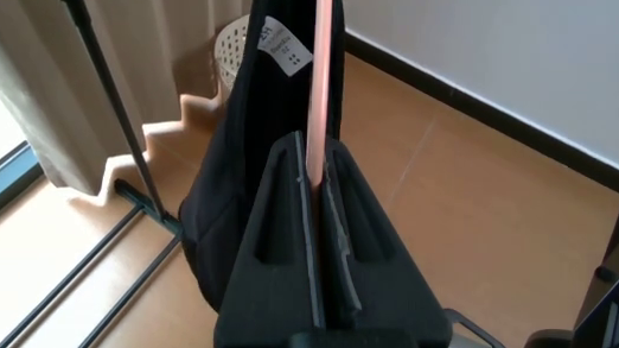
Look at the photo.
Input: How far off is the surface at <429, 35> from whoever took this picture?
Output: Roughly 4.4 feet.
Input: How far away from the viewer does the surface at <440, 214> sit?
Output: Roughly 4.2 feet.
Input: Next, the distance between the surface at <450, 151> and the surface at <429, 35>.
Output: Roughly 1.3 feet.
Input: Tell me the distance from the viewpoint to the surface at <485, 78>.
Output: Roughly 4.5 feet.
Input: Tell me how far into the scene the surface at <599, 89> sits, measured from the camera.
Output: Roughly 4.0 feet.
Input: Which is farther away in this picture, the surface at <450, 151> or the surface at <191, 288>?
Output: The surface at <450, 151>.
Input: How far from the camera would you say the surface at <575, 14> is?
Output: Roughly 3.6 feet.
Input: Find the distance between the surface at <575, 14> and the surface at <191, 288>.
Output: Roughly 4.2 feet.
